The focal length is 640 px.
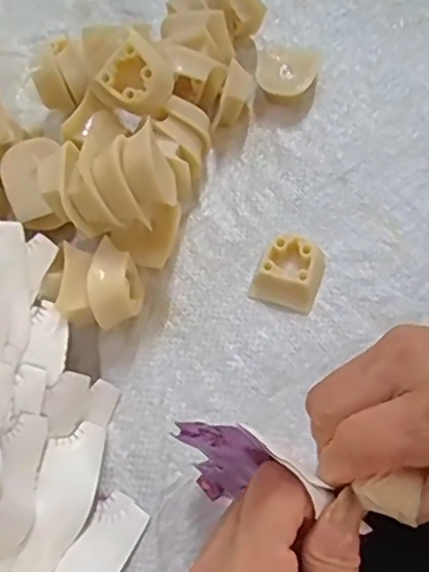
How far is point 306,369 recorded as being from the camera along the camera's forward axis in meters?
0.359

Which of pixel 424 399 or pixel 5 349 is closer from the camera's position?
pixel 424 399

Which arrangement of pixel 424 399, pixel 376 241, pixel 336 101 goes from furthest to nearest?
1. pixel 336 101
2. pixel 376 241
3. pixel 424 399

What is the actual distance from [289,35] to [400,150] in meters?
0.123

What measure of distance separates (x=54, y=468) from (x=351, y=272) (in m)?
0.196

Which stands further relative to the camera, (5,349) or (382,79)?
(382,79)

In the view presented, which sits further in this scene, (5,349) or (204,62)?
(204,62)

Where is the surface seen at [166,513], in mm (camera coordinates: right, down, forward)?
(-23, 116, 336)

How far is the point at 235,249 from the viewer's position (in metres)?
0.394

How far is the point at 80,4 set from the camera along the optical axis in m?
0.485

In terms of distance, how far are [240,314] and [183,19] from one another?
0.638 ft

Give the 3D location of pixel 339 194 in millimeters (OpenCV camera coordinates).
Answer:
(80, -58, 401)

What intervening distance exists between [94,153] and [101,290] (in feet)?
0.243

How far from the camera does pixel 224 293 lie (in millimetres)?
384

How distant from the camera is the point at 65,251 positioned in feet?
1.163

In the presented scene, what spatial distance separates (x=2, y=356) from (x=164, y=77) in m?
0.181

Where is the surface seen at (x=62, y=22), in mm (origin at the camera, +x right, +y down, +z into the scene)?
(-109, -193, 481)

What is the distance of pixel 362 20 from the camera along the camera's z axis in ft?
1.484

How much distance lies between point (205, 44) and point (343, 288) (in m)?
0.179

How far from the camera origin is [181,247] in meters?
0.397

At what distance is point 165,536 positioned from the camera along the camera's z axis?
1.090 feet

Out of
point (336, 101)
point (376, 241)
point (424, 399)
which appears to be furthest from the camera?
point (336, 101)

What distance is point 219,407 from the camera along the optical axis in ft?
1.169
